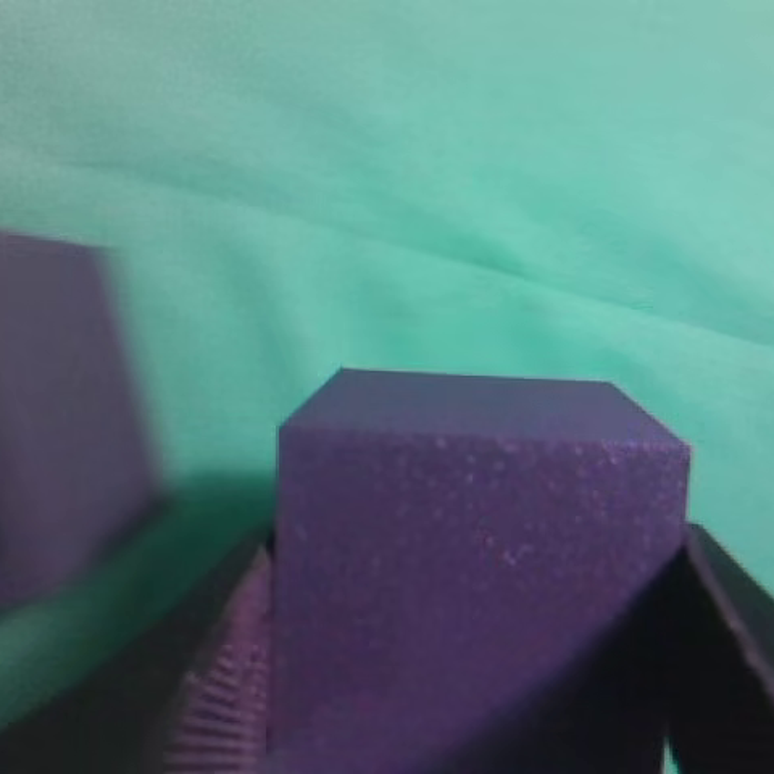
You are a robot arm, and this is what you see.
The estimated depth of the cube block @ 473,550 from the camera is 0.11 metres.
